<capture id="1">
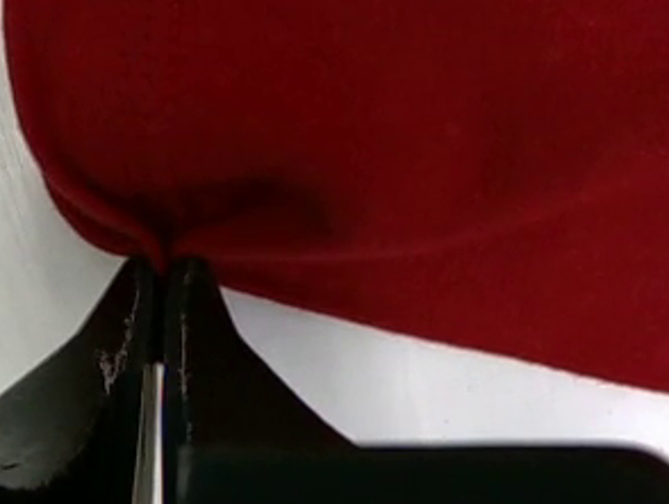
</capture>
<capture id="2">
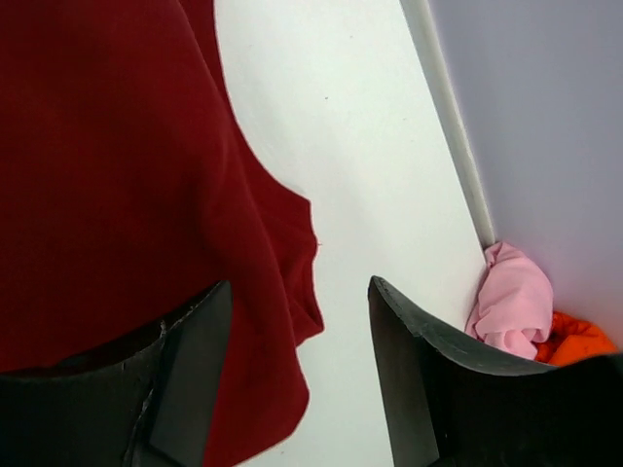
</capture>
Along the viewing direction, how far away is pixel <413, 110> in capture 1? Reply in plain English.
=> 13.7 centimetres.
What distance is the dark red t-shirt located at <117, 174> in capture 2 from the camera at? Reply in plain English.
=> About 16.8 centimetres.
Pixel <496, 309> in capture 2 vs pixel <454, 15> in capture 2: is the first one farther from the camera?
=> yes
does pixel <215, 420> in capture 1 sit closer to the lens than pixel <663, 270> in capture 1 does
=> yes
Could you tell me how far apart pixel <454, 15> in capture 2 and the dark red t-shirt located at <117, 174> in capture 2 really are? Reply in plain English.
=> Around 26.7 centimetres, point to point.
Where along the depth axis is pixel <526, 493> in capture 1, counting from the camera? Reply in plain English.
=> That's 3.5 centimetres.
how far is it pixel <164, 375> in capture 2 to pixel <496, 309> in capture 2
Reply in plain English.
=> ~37.3 centimetres
